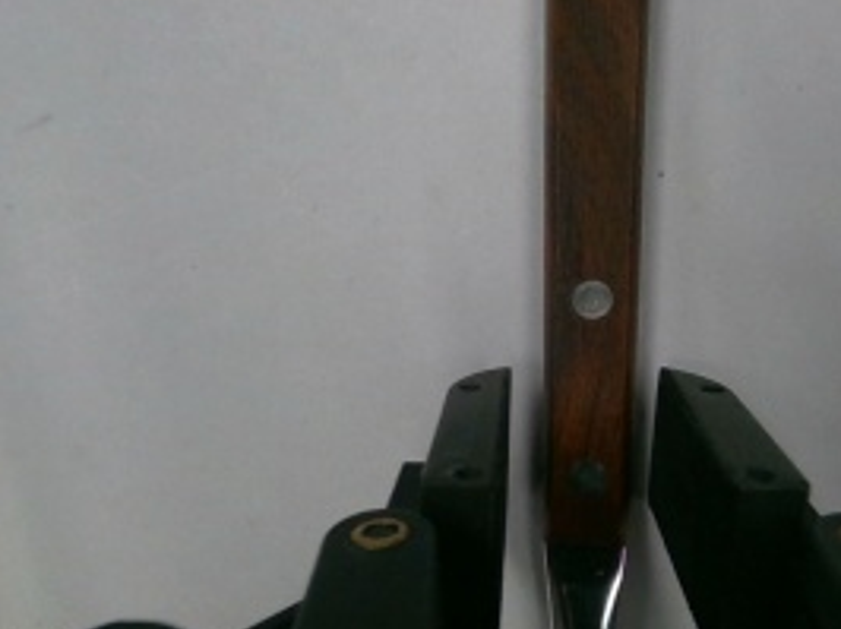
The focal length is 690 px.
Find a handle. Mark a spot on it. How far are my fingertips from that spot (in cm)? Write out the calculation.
Where the fingertips would meet: pixel (569, 413), depth ≈ 11.2 cm
Handle: pixel (595, 197), depth ≈ 8.6 cm
Forward = object depth − fingertip depth = 8.6 − 11.2 = -2.6 cm
Right of the fingertips ≈ 0.1 cm
Down from the fingertips ≈ -2.9 cm
Total distance = √(forward² + right² + down²) = √((-2.6)² + 0.1² + (-2.9)²) = 3.9 cm
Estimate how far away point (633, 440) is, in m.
0.091
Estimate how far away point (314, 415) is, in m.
0.111
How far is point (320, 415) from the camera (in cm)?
11.1
